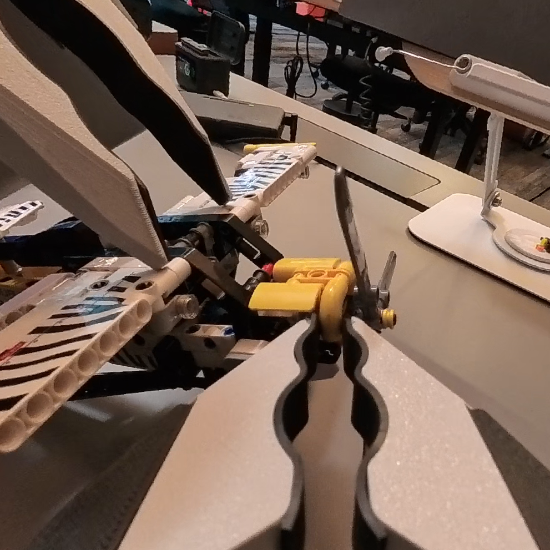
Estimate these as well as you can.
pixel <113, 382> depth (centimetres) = 17.9
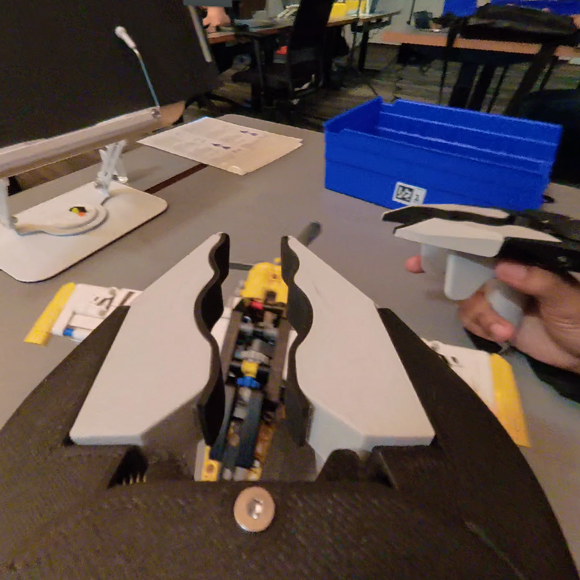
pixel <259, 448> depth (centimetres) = 19.5
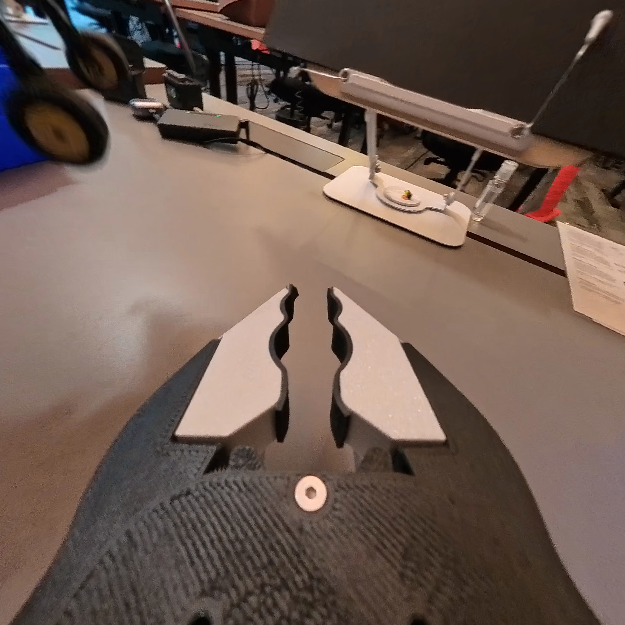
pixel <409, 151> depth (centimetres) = 302.0
